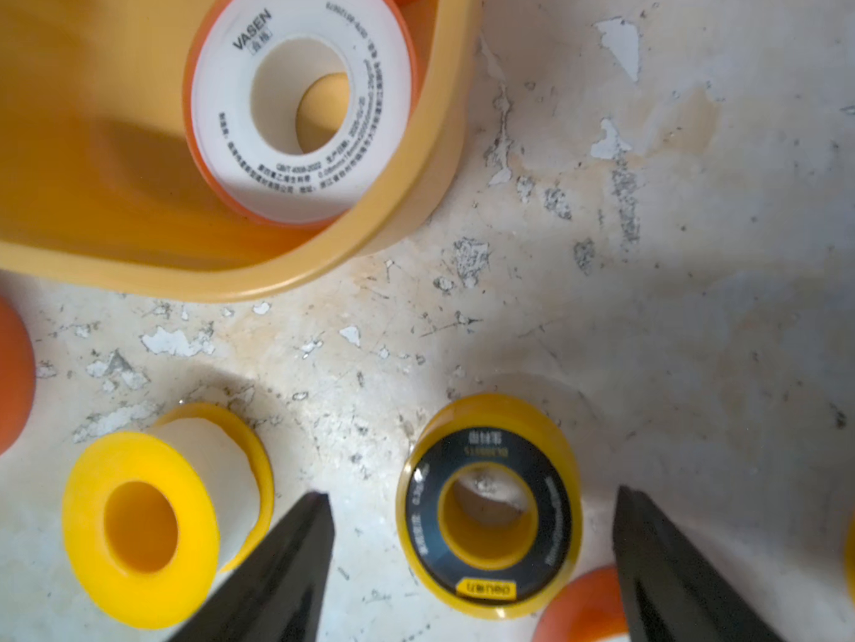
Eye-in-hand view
Q1. Which direction, left or right, do you sweep the white VASEN tape roll @ (x=305, y=20) to get it farther from the gripper, as the camera sees it?
A1. left

Q2. Nudge the black-and-yellow roll @ (x=493, y=571) a little leftward in the picture: are the white VASEN tape roll @ (x=305, y=20) and the black-and-yellow roll @ (x=493, y=571) then further apart or closer together?
A2. closer together

